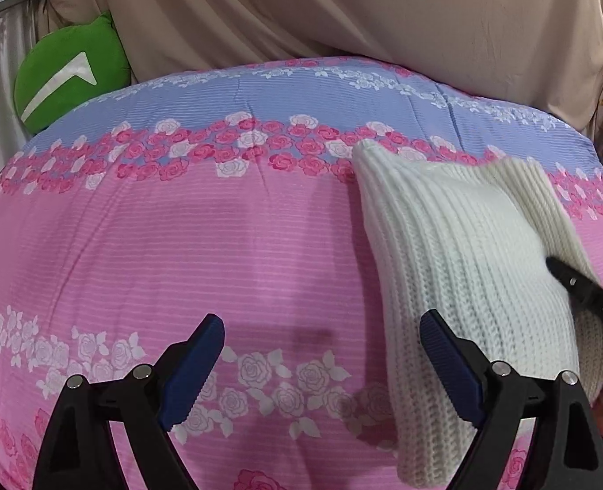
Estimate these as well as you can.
Estimate the distance between the camera and the folded white knit sweater located at (467, 269). Use cm. Digits only.
13.8
In this photo, does the beige curtain located at (365, 8) lie less than 20 cm from the point the shot was taken from? (Y/N)
N
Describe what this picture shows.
A white ribbed knit item is draped over something on a pink and blue floral bedspread, with black gripper fingers in front and a green cushion and beige cloth behind.
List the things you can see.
Floral bedspread, white ribbed knit fabric, green cushion, beige draped cloth, gripper fingers
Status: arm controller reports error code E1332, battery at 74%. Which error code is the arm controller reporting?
The arm controller is reporting error code E1332.
Distance between the beige curtain located at (365, 8) and the folded white knit sweater located at (467, 269) please
Use cm. Digits only.
48.5
camera to the pink floral bedspread located at (215, 251) distance pls
Use cm. Digits only.
21.9
